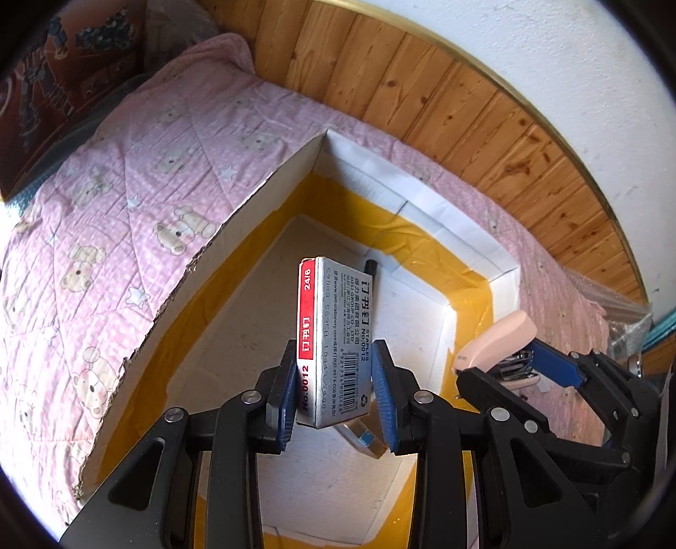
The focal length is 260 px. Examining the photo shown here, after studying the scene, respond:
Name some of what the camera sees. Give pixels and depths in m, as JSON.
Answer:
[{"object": "open cardboard box", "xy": [237, 224], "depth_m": 0.137}]

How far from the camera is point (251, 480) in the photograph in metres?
0.048

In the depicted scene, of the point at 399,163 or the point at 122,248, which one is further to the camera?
the point at 399,163

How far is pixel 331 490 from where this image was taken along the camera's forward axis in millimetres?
180

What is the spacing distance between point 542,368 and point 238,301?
0.812 ft

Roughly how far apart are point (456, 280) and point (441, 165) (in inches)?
12.75

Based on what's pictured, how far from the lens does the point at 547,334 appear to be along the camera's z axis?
0.374 meters

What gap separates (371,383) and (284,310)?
0.139m

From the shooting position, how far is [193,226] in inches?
9.65

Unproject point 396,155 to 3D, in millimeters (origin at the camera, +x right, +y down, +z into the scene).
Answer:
(111, -223, 419)

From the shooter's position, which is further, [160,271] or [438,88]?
[438,88]

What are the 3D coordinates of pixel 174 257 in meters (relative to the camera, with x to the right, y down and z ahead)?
(-0.159, -0.023, 0.224)

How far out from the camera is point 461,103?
344 millimetres

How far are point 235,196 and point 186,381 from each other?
20.7cm

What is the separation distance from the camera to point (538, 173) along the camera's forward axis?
1.230ft

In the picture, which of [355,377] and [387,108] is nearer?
[355,377]

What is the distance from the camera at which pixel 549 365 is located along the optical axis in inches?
4.46

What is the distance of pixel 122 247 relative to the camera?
0.207 metres
